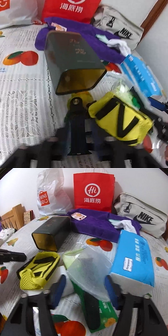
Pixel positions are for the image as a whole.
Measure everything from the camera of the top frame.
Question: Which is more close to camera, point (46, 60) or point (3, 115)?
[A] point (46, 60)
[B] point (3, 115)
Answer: B

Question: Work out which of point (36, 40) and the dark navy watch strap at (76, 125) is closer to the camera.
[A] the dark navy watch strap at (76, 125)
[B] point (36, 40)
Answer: A

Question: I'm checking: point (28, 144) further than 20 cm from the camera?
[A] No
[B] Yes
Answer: A

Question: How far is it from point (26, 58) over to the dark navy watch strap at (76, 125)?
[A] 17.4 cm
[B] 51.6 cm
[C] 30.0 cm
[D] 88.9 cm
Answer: A

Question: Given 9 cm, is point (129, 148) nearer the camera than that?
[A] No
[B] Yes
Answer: B

